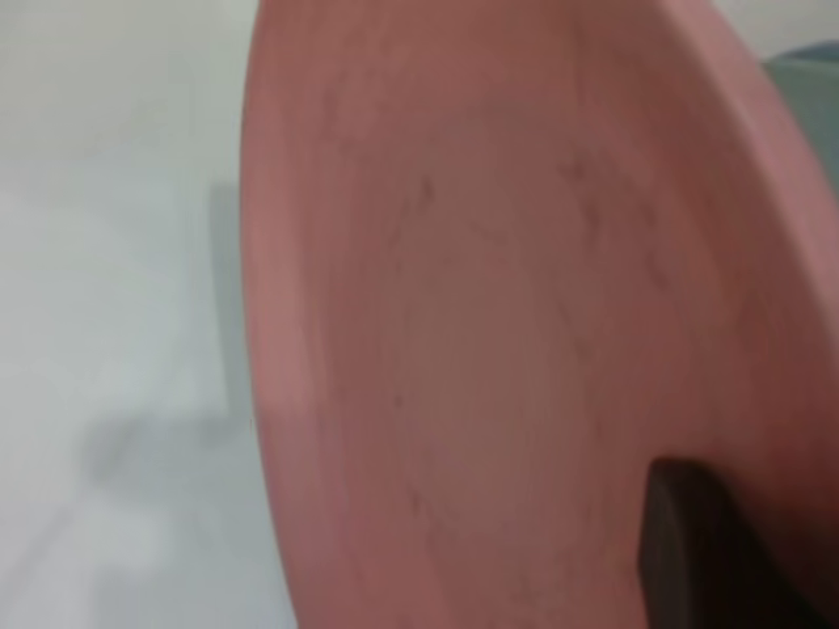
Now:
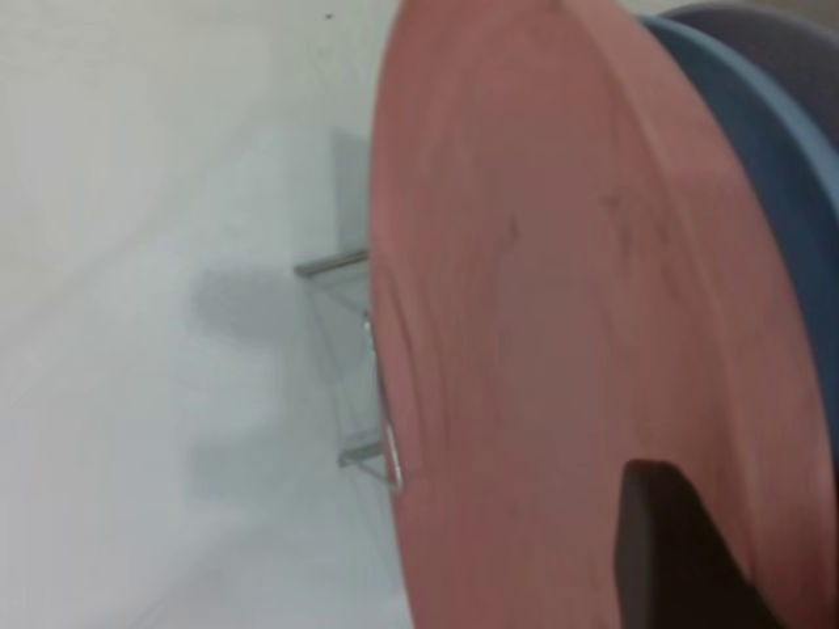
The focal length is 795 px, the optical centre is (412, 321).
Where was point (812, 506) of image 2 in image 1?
on the gripper
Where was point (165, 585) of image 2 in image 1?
out of view
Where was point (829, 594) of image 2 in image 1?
on the gripper
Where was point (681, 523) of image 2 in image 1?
on the gripper
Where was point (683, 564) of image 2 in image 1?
on the gripper
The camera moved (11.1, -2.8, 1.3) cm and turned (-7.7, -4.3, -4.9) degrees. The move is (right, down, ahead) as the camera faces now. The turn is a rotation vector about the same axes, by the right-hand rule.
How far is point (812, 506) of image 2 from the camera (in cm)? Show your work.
Match in image 1: it moves with the camera, so can't triangulate
Depth by eye: about 10.3 cm
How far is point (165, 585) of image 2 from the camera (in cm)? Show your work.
Match in image 1: out of view, so can't triangulate
Depth by eye: about 34.6 cm
